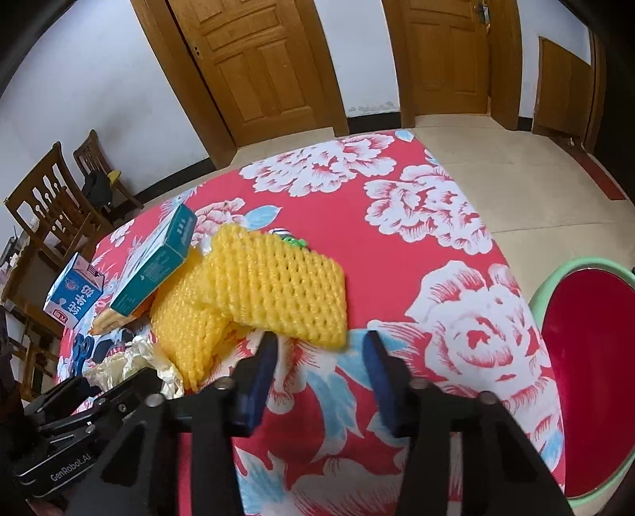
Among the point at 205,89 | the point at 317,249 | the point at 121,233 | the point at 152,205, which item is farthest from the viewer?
the point at 152,205

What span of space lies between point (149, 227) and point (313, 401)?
1.050ft

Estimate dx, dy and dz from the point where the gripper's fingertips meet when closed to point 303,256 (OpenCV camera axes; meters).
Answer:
(-0.010, -0.048, 0.012)

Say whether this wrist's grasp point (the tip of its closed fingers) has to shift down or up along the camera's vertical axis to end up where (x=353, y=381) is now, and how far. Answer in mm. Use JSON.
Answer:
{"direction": "down", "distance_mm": 19}

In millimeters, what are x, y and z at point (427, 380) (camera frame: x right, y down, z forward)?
(41, 39, 79)

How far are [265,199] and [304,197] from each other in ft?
0.143

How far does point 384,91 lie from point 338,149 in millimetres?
1361

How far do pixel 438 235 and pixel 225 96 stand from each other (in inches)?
74.58

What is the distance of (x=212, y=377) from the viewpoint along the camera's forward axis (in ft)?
0.453

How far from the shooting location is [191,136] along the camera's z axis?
1.339 metres

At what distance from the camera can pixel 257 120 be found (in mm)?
1505

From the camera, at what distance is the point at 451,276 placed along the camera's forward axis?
137 millimetres

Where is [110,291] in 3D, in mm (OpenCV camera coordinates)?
(-270, 20, 231)

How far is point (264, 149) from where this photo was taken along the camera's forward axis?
1.563 meters

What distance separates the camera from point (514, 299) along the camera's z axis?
0.378 feet

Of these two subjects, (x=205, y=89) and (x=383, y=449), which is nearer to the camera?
(x=383, y=449)

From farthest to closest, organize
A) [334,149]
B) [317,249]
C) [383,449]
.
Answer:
[334,149] → [317,249] → [383,449]

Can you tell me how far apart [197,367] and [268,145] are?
1787mm

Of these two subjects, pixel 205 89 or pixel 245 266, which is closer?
pixel 245 266

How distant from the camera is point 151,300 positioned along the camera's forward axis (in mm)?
170

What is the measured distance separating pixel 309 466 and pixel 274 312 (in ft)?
0.275

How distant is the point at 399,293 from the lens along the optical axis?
14.0 cm

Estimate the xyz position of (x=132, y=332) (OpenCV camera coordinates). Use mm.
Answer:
(-172, 52, 172)

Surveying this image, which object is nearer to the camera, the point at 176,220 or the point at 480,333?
the point at 480,333

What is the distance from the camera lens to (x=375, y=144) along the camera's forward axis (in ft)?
0.802

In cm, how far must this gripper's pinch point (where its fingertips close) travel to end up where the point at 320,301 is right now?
2.3

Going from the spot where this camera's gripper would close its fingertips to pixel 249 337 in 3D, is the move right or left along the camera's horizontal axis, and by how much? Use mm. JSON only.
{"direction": "left", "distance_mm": 46}
